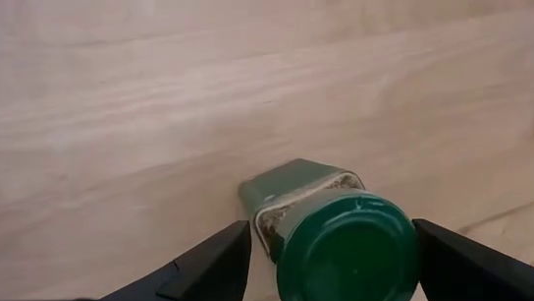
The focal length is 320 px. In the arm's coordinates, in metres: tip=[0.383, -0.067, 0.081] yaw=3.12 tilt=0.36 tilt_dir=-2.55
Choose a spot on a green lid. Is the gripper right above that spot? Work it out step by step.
Green lid: at (346, 266)
Going straight down, the gripper lands at: (326, 236)
Error right in the image ≈ -0.004 m
Error up in the image ≈ -0.001 m
Image right, in the arm's axes = (cos(yaw), sin(yaw)) = (cos(3.12), sin(3.12)) = (-1.000, 0.022)
Image up, in the arm's axes = (-sin(yaw), cos(yaw)) = (-0.022, -1.000)
Move = error right × image right + error up × image up = -0.004 × (-1.000, 0.022) + (-0.001) × (-0.022, -1.000) = (0.004, 0.001) m
Target = tip + move = (0.383, -0.067) + (0.004, 0.001) = (0.387, -0.066) m
Length of the move = √(0.004² + 0.001²) = 0.004 m
Lined up (within 0.02 m)? 0.004 < 0.02, so yes
